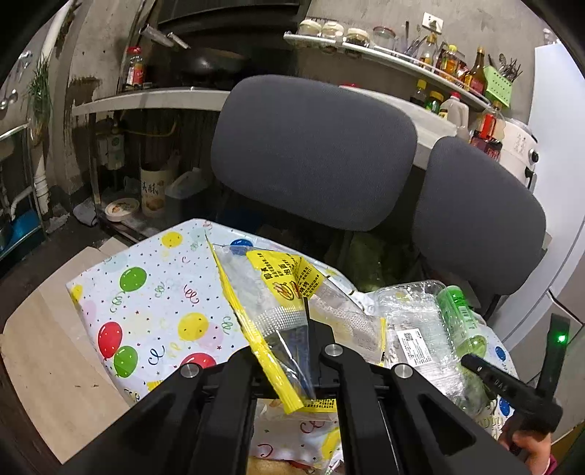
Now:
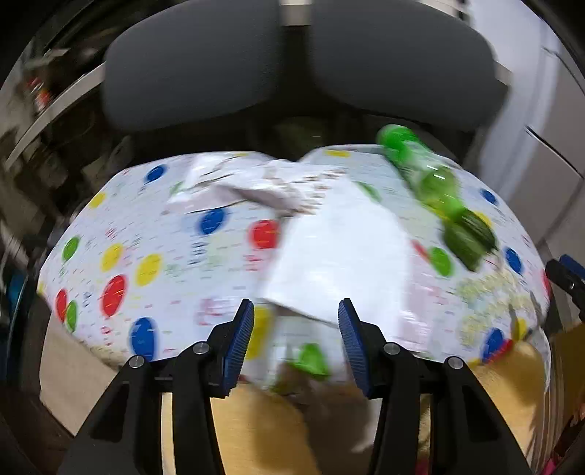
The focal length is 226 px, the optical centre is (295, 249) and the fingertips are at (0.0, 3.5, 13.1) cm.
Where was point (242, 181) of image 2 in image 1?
[337, 307]
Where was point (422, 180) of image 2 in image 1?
[460, 342]
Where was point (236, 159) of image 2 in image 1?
[331, 280]
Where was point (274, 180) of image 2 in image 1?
[363, 318]
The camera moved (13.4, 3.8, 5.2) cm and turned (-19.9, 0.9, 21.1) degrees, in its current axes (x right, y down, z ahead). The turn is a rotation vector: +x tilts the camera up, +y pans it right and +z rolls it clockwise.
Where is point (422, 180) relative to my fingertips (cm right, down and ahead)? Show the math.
Same point in image 1: (460, 342)
Lens distortion: too large to triangulate
Depth by eye ~ 25.6 cm
Right of the camera ~ 16.9 cm
Down from the camera ~ -9.1 cm
Offset = (right, down, depth) - fingertips = (16.9, -9.1, 25.6) - (0.0, 3.5, 13.1) = (16.9, -12.6, 12.5) cm
If I closed now, would that point be between the fingertips? no
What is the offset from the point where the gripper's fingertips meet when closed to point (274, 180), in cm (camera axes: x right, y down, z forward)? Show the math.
Same point in image 1: (363, 318)
Lens distortion: too large to triangulate
Depth by eye ~ 26.9 cm
Right of the camera ~ -2.6 cm
Down from the camera ~ -8.5 cm
Offset = (right, down, depth) - fingertips = (-2.6, -8.5, 26.9) - (0.0, 3.5, 13.1) = (-2.6, -12.0, 13.8) cm
If I closed now, would that point be between the fingertips? no
